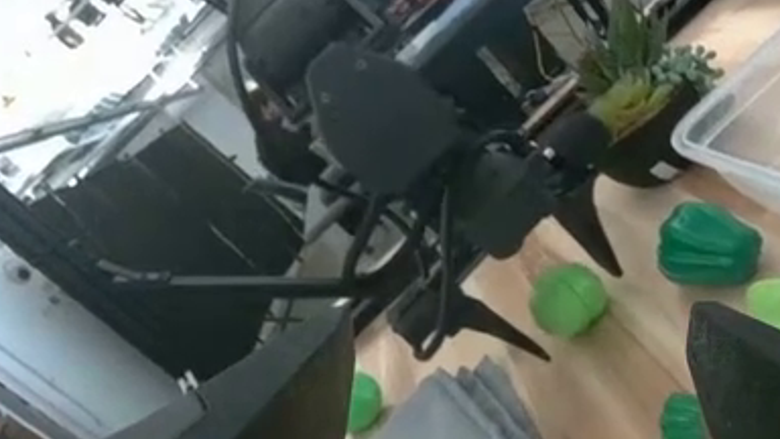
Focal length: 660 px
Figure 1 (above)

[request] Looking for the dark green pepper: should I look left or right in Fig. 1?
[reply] right
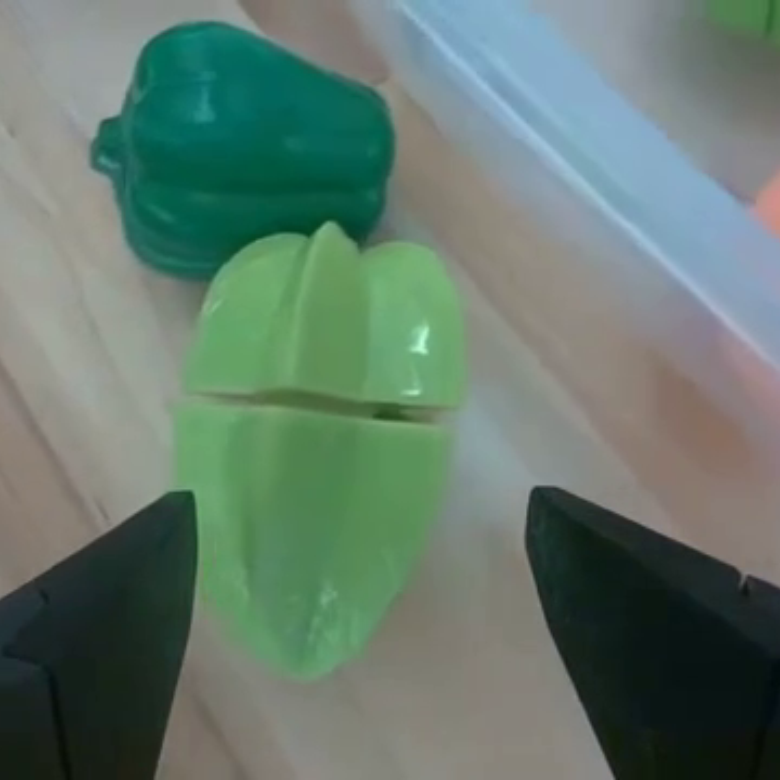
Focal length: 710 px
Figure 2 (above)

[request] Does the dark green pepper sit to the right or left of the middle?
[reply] left
